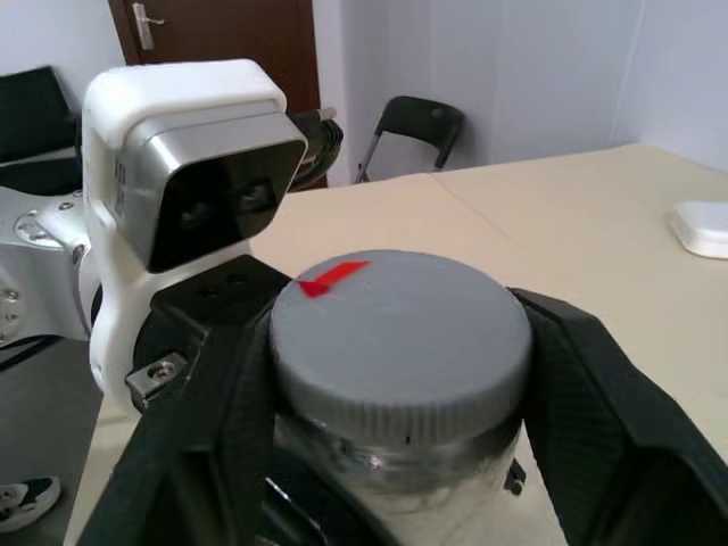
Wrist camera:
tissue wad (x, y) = can't see any tissue wad
depth to the spot at pixel <700, 265> = 16 inches
